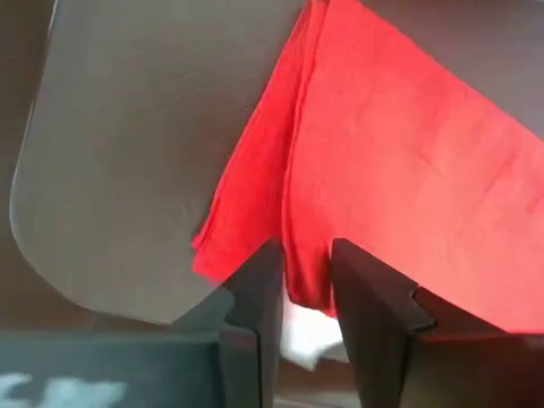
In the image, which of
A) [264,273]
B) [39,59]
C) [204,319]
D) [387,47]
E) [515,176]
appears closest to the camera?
[204,319]

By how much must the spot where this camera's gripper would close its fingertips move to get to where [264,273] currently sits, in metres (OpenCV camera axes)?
(-0.012, -0.002, -0.026)

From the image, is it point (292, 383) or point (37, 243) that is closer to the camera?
point (37, 243)

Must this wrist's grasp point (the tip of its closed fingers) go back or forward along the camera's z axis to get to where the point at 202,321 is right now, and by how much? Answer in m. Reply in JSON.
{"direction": "back", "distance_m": 0.048}

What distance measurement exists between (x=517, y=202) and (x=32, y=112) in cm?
21.6

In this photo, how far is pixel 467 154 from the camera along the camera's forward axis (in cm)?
16.8

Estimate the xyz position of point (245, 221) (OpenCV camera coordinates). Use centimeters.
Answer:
(-1.1, 0.7, 15.1)

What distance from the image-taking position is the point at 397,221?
16.6 centimetres

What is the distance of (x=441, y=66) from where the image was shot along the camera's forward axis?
15.7cm

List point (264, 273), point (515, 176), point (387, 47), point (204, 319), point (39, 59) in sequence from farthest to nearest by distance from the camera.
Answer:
point (515, 176) → point (387, 47) → point (39, 59) → point (264, 273) → point (204, 319)

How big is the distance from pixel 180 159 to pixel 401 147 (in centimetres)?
9.4

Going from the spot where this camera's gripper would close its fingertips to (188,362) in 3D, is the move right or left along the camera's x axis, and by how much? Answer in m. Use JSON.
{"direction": "left", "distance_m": 0.017}

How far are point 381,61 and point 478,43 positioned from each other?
0.050 metres

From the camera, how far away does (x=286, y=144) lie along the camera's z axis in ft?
0.478

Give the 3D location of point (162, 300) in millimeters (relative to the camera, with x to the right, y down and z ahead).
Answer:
(-49, 44, 165)

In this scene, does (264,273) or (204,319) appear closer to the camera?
(204,319)

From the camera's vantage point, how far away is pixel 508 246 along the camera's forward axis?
184mm

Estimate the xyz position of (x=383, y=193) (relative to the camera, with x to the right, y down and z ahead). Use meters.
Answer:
(0.049, -0.005, 0.161)

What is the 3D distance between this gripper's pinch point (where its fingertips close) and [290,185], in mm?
46

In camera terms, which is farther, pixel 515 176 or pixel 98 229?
pixel 515 176

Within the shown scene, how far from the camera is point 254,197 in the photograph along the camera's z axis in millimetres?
149

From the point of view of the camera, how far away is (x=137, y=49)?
0.135 meters

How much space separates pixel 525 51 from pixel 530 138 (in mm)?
40

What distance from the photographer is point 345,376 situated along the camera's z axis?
7.26 inches

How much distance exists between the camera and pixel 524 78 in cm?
17.0

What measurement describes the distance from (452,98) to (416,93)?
0.019 meters

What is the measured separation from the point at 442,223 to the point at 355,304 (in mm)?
110
